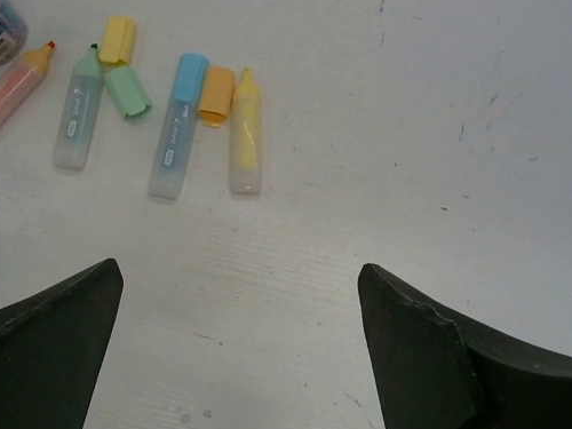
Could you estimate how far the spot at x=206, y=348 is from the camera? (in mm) 313 mm
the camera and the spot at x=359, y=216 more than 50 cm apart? No
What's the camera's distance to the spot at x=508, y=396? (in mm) 64 mm
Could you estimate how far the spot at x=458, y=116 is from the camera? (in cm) 38.1 cm
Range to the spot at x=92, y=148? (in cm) 33.7 cm
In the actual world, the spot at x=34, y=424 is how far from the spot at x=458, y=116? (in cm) 37.3 cm
